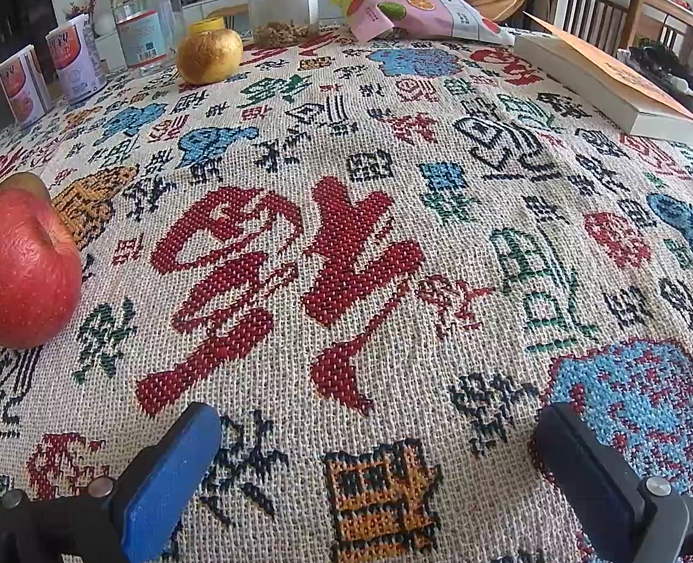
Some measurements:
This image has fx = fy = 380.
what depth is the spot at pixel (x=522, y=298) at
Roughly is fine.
About 13 cm
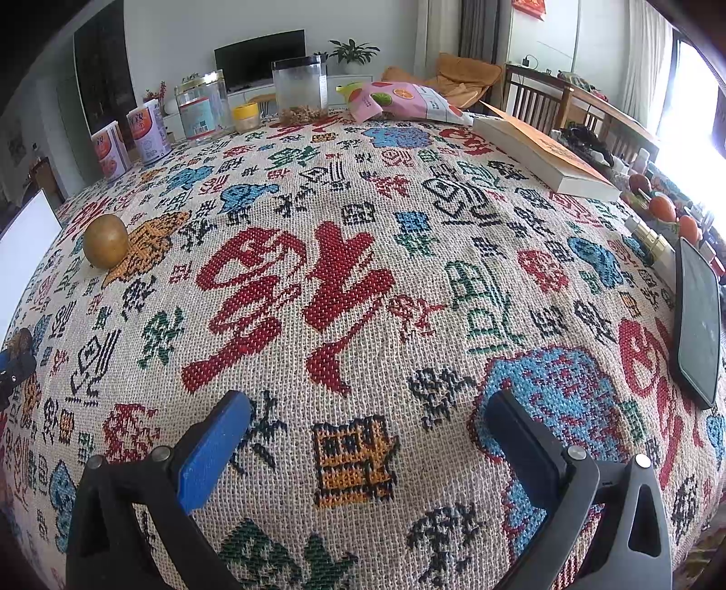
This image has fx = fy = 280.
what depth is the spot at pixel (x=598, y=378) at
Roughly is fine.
About 11 cm
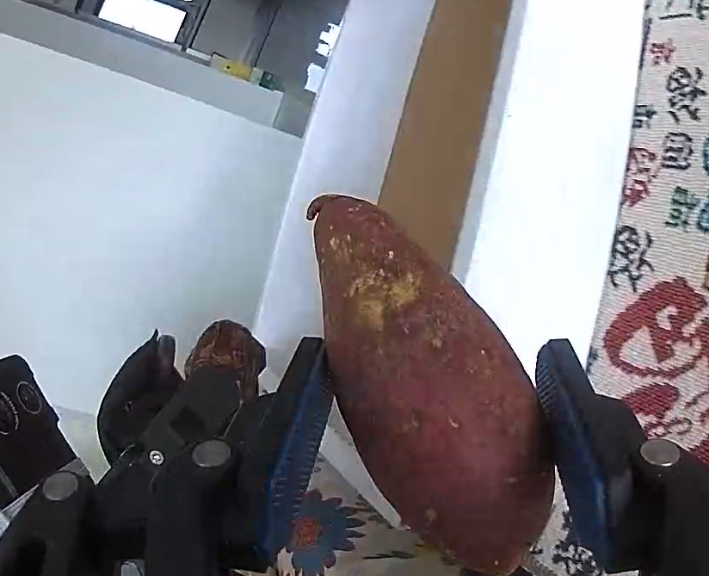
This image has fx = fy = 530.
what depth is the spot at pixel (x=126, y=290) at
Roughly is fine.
About 208 cm
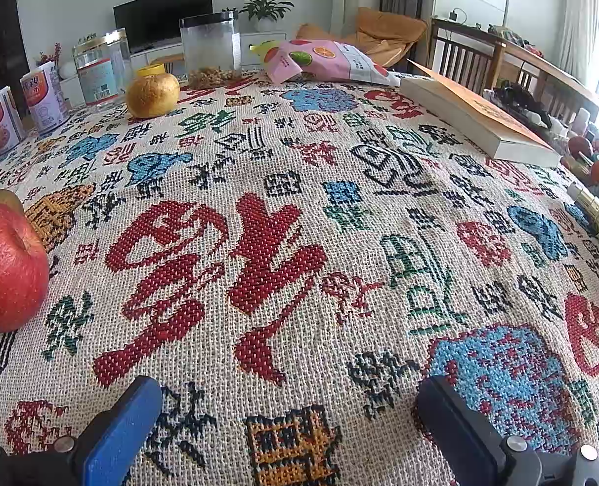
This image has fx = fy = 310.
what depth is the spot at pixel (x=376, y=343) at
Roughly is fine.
About 12 cm
